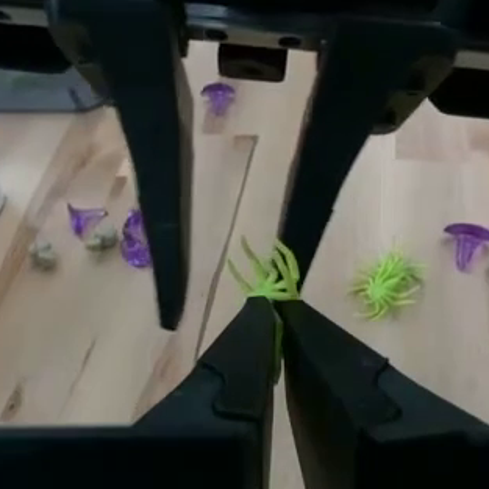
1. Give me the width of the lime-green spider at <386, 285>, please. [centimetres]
approximately 2.5 cm
